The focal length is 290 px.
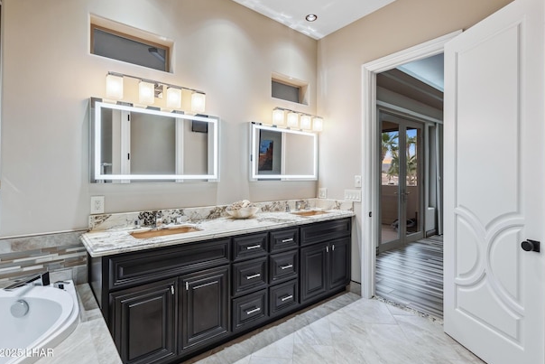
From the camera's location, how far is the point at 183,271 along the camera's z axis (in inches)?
76.2

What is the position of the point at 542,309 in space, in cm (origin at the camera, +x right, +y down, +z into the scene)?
(154, 72, 160)

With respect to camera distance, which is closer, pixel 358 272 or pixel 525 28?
pixel 525 28

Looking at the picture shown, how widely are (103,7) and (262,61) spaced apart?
149 cm

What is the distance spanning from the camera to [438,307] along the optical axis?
2.78 meters

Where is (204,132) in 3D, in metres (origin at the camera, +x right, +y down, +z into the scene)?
(-0.62, -0.45, 2.62)

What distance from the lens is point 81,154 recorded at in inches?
81.3

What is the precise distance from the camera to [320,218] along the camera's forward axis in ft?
9.17

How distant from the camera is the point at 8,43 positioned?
1816mm

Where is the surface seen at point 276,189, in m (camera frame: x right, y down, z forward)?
(0.05, 0.08, 3.23)

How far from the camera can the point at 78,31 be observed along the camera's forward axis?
2.04m

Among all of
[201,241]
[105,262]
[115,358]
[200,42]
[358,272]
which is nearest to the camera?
[115,358]

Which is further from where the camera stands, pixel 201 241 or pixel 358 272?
pixel 358 272

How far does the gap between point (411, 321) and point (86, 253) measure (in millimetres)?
2704

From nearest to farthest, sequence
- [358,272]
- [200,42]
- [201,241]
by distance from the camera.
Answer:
[201,241]
[200,42]
[358,272]

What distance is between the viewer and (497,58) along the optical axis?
1.85 m

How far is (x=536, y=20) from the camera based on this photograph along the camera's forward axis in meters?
1.61

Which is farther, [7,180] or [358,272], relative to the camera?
[358,272]

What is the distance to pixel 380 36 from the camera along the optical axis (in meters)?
2.88

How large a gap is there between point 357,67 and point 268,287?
8.02 ft

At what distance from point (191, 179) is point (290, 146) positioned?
4.19 feet

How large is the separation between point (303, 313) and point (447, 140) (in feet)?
6.46

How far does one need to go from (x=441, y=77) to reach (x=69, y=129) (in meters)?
5.02
